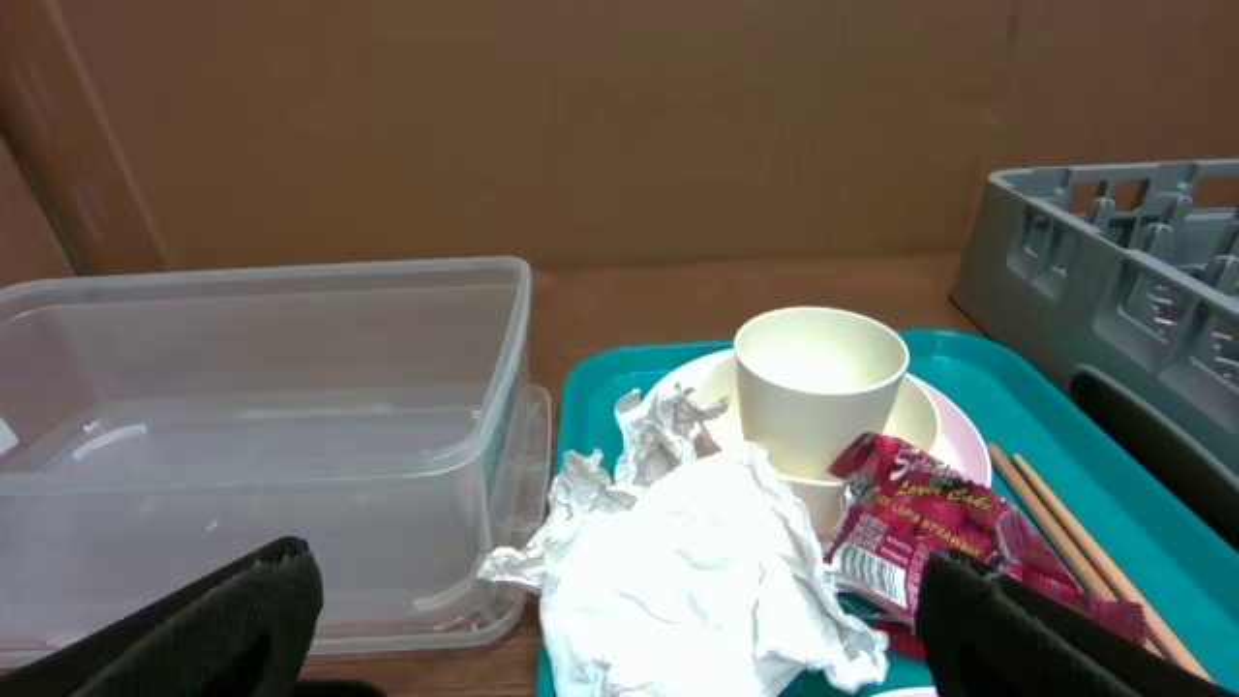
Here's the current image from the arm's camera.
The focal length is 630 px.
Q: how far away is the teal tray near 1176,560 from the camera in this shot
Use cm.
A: Approx. 28.6 centimeters
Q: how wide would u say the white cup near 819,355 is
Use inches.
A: Approx. 2.6 inches
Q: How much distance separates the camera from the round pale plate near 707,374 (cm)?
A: Approx. 40.1 centimeters
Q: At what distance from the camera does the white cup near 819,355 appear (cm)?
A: Approx. 30.4 centimeters
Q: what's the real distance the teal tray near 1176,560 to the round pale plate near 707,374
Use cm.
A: Approx. 24.5 centimeters
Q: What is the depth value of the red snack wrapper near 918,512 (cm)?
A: Approx. 25.8 centimeters
